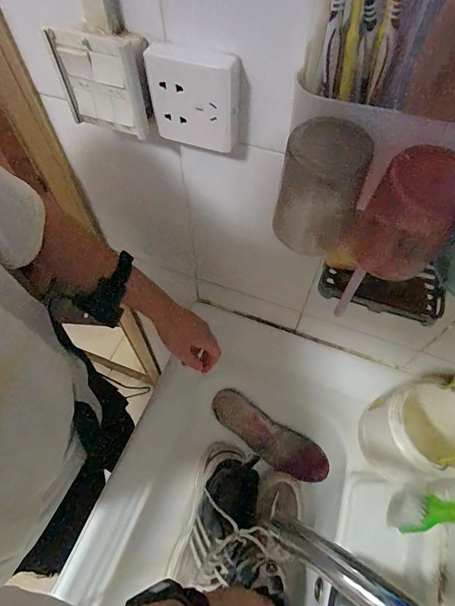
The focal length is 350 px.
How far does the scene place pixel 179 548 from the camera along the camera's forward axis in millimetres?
577

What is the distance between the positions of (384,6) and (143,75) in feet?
0.712

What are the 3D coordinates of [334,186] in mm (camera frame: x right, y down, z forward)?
(92, -101, 295)

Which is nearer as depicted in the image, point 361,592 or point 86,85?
point 361,592

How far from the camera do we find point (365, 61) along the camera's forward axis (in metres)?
0.228

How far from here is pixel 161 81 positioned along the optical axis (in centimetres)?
32.0

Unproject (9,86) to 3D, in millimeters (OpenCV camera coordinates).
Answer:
(-257, -258, 412)

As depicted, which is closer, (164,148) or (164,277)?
(164,148)

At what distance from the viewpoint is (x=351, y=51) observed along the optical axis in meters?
0.228

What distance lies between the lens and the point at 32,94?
414 millimetres

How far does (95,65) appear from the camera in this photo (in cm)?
31.4

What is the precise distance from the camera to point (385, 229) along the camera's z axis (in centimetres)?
31.2

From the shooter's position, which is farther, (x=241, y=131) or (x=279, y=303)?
(x=279, y=303)

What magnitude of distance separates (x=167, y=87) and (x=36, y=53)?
0.540 feet

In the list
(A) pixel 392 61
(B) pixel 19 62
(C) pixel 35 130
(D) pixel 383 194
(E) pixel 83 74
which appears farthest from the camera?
(C) pixel 35 130

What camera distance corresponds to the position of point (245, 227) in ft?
1.606

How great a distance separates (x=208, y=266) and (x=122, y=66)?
329 millimetres

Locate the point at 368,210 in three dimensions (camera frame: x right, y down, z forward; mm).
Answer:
(124, -83, 303)

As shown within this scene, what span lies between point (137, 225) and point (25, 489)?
1.206 feet

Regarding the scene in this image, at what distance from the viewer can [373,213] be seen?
30.3 cm

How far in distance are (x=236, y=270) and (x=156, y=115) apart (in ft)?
0.916

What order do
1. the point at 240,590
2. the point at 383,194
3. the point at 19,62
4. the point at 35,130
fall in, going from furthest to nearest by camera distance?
the point at 240,590
the point at 35,130
the point at 19,62
the point at 383,194

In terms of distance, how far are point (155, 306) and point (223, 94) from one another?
1.039ft
